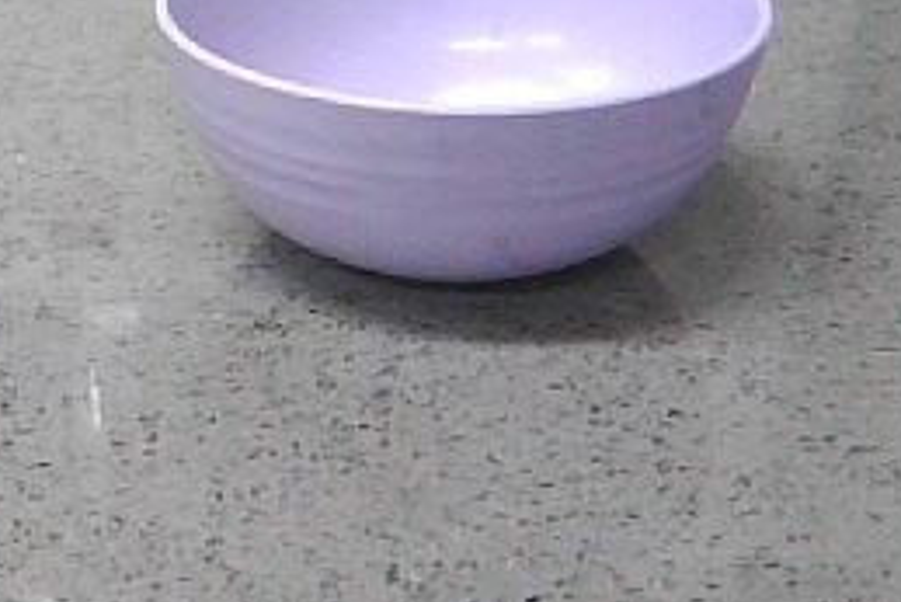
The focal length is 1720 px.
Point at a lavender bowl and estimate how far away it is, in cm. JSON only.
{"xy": [478, 53], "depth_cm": 43.8}
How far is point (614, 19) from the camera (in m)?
0.423
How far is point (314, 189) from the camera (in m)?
0.347
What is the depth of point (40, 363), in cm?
35.7
